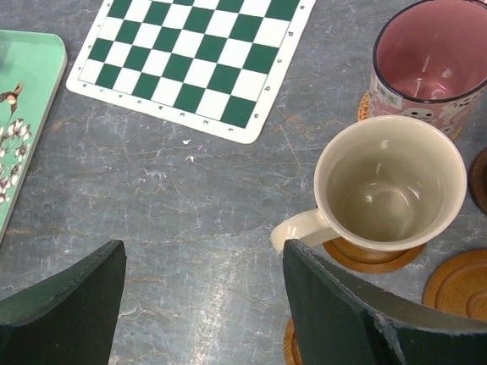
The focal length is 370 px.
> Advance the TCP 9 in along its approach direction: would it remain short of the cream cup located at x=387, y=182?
No
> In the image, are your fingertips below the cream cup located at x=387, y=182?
Yes
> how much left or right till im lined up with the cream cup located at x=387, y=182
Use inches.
Right: 6.9 in
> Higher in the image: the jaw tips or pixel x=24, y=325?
The jaw tips
